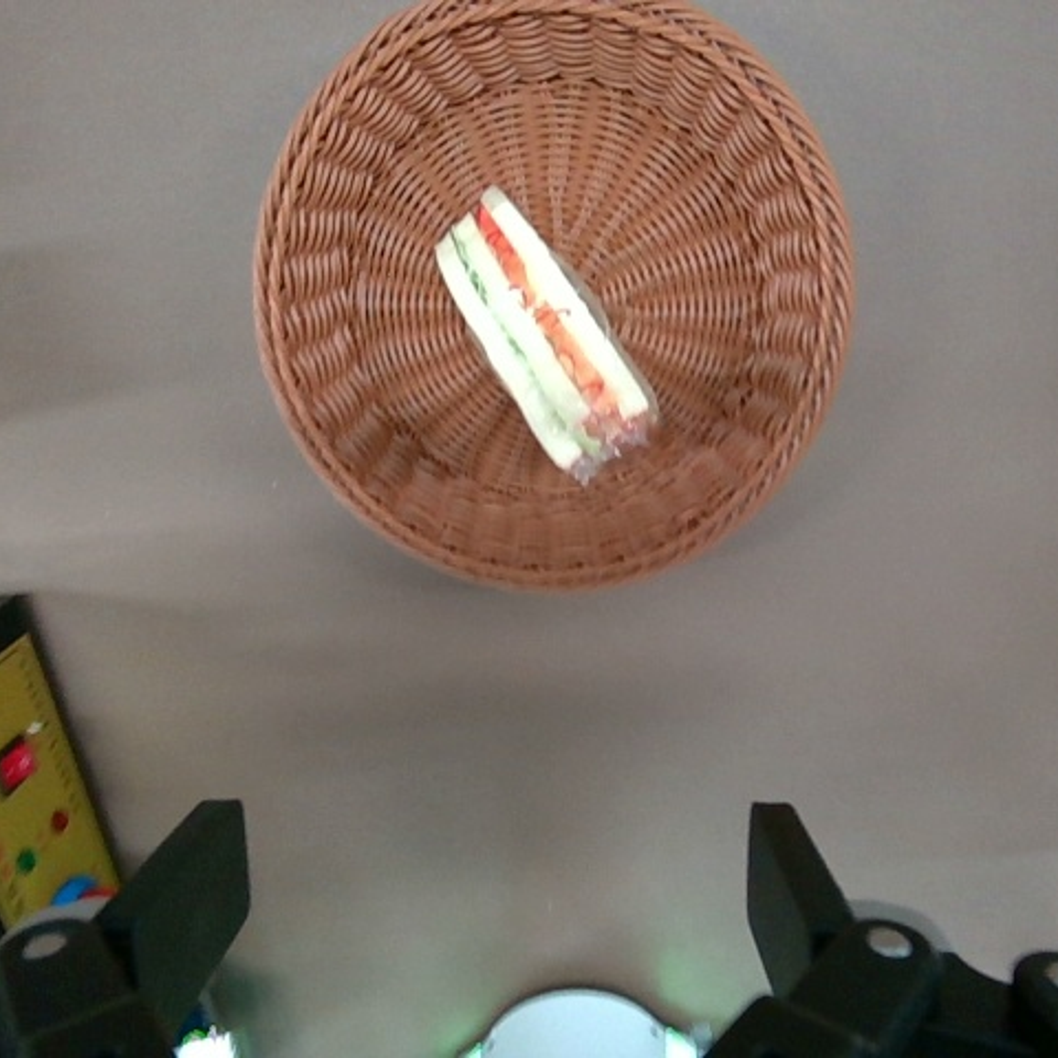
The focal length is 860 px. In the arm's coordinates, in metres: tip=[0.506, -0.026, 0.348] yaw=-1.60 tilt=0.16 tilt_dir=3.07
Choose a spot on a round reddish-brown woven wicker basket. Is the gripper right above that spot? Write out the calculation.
Round reddish-brown woven wicker basket: pixel (739, 441)
Spot straight below the gripper: (546, 443)
Error right in the picture ~ 0.105 m
Error up in the picture ~ 0.004 m
Picture right, in the arm's axes = (cos(yaw), sin(yaw)) = (cos(-1.60), sin(-1.60)) = (-0.029, -1.000)
Picture up, in the arm's axes = (-sin(yaw), cos(yaw)) = (1.000, -0.029)
Move = error right * picture right + error up * picture up = 0.105 * (-0.029, -1.000) + 0.004 * (1.000, -0.029) = (0.001, -0.105) m
Goal = tip + move = (0.506, -0.026) + (0.001, -0.105) = (0.507, -0.131) m
Distance to move = sqrt(0.001**2 + (-0.105)**2) = 0.105 m
Lined up (within 0.02 m)? 0.105 >= 0.02, so no
